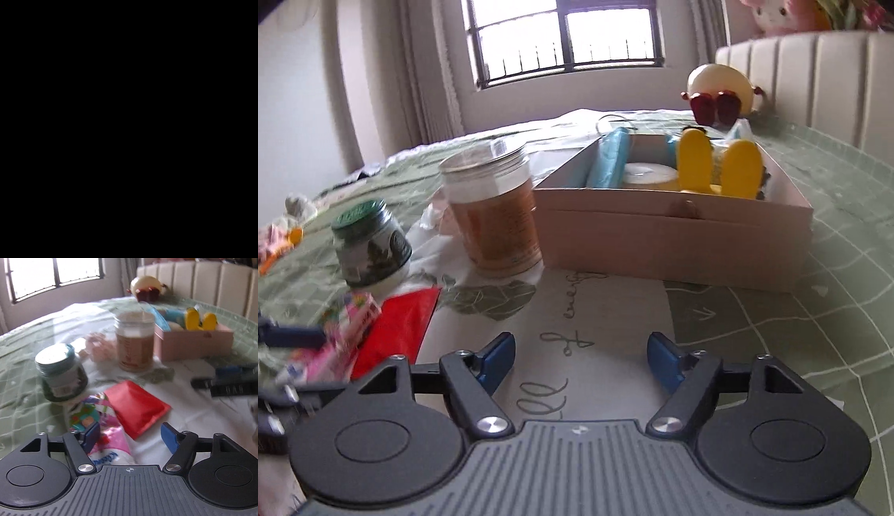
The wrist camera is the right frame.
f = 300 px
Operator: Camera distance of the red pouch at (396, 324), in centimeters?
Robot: approximately 19.8 centimeters
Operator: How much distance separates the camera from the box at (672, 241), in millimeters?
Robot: approximately 189 millimeters
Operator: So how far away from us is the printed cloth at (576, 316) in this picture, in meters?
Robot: approximately 0.191 meters
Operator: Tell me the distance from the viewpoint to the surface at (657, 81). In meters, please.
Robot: approximately 1.730 meters
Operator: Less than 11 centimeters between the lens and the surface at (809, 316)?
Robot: no
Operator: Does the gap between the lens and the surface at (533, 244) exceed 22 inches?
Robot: no
